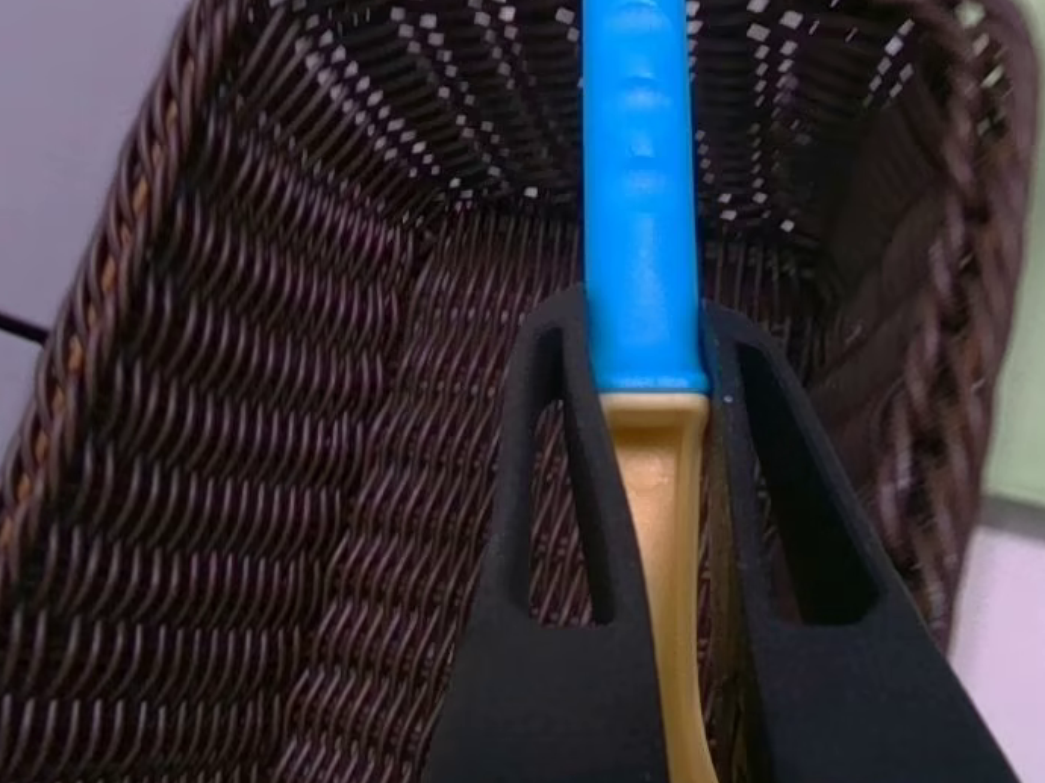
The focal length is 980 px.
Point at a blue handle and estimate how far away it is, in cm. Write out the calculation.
Position in the image: (641, 212)
Endpoints: (583, 145), (690, 138)
Apparent size = √((690 − 583)² + (145 − 138)²) = 107 px
Physical size ≈ 1.4 cm
Distance = focal length × physical size / apparent size = 980 × 1.4 / 107 = 12.8 cm
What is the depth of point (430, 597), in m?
0.29
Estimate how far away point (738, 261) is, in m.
0.28
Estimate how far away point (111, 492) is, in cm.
23.4
